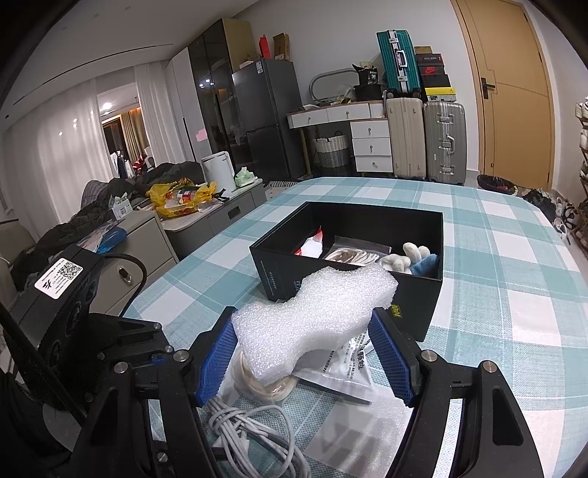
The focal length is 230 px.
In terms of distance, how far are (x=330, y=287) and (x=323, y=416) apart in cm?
10.7

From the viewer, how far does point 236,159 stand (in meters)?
2.752

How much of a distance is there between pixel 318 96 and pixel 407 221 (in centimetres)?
242.0

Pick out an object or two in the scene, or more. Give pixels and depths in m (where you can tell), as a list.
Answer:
- white curtains (66,146)
- dark fridge (268,121): 2.052 m

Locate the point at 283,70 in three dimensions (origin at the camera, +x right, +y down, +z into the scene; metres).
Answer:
(-0.235, -1.988, 1.824)

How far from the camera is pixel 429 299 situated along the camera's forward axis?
0.479ft

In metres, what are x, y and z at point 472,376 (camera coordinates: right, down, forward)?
(0.064, 0.046, 0.059)

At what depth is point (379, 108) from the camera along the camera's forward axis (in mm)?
1525

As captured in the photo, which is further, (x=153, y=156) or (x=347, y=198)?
(x=153, y=156)

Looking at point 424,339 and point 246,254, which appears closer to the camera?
point 424,339

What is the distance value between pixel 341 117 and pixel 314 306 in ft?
6.710

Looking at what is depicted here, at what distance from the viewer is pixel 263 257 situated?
21.7 cm

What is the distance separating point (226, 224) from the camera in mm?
1018

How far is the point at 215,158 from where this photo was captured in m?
1.000

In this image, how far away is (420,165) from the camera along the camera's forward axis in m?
1.597

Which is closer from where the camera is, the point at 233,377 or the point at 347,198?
the point at 233,377

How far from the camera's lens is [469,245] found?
27.0 cm

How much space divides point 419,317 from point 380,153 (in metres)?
1.918
